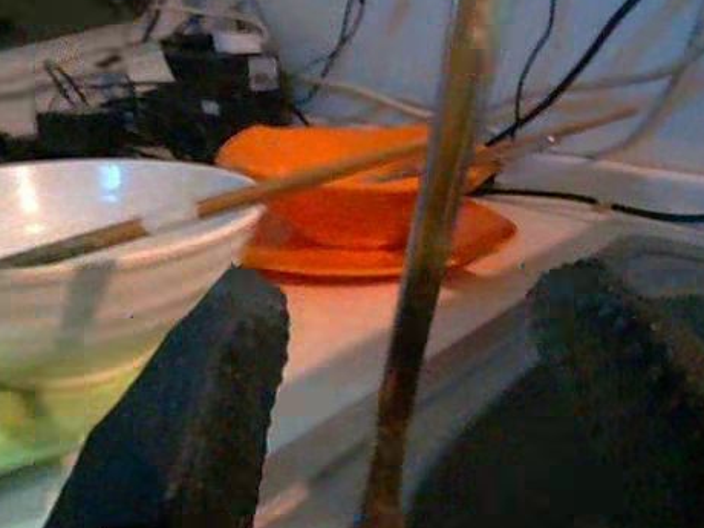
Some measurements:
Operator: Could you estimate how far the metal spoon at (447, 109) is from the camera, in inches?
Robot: approximately 3.1 in
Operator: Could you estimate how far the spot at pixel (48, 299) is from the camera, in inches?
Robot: approximately 7.5 in
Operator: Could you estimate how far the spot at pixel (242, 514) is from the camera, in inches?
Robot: approximately 3.0 in
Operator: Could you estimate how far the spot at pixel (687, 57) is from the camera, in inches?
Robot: approximately 16.3 in
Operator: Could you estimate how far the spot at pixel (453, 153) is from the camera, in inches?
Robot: approximately 3.0 in
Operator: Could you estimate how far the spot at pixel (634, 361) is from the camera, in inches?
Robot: approximately 3.1 in
